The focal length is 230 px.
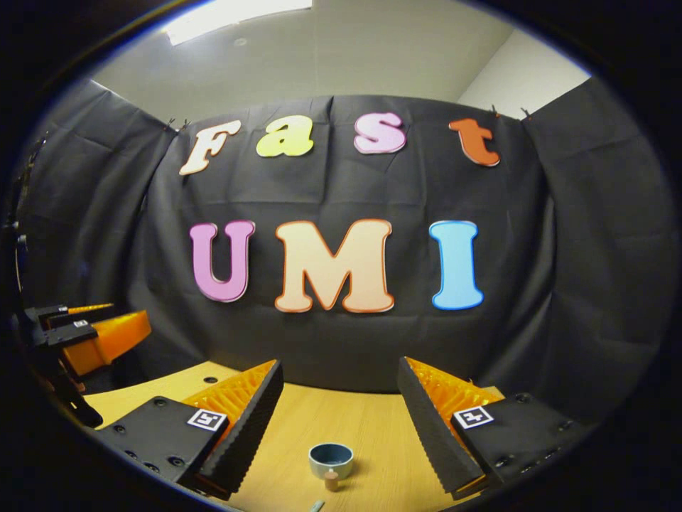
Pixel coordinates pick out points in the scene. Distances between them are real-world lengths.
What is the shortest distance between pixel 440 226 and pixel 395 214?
16.1cm

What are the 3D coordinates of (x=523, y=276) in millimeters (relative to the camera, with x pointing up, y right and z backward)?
(-78, 669, -637)

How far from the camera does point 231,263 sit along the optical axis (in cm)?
69.9

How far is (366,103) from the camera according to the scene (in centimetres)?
87.9

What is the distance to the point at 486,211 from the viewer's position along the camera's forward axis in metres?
0.708

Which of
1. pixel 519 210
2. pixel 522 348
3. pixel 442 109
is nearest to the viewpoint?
pixel 522 348

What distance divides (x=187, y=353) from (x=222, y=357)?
6.40 inches

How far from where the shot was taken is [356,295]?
2.309ft

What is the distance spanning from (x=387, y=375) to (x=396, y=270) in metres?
0.399

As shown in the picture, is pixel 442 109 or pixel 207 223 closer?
pixel 207 223

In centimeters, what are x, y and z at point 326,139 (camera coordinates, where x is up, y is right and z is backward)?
(52.5, -5.8, -79.9)

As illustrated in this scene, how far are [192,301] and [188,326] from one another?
12.0 centimetres

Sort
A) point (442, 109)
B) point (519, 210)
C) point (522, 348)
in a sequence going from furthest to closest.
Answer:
point (442, 109), point (519, 210), point (522, 348)

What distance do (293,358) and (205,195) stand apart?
2.467ft

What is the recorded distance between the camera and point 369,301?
696 mm

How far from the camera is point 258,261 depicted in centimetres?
71.6

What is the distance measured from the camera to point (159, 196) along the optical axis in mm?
687

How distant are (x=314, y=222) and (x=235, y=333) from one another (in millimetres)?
519

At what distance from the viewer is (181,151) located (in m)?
0.727

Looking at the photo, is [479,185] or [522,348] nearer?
[522,348]

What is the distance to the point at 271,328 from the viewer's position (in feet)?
2.348

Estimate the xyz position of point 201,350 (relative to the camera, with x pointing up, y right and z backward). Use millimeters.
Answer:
(-413, -549, -698)

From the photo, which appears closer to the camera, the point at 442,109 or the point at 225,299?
the point at 225,299
